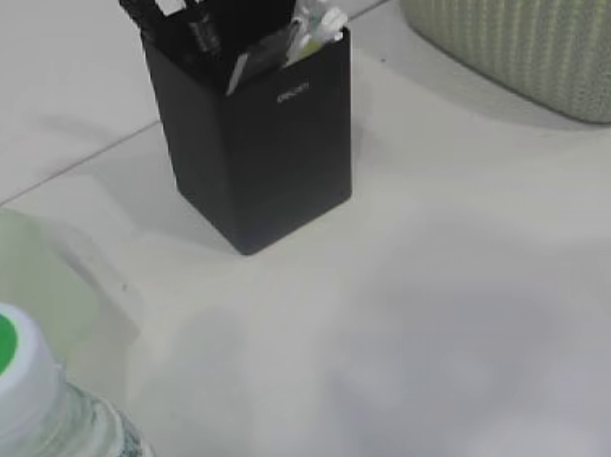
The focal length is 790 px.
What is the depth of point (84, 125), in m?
0.520
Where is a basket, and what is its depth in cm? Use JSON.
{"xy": [594, 47], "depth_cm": 41.5}
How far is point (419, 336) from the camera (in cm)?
38.4
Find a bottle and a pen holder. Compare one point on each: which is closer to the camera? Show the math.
Bottle: pixel (23, 438), depth ≈ 18.2 cm
Pen holder: pixel (259, 152), depth ≈ 38.2 cm
Compare the depths: 18.2 < 38.2
Answer: bottle
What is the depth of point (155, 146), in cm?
49.7
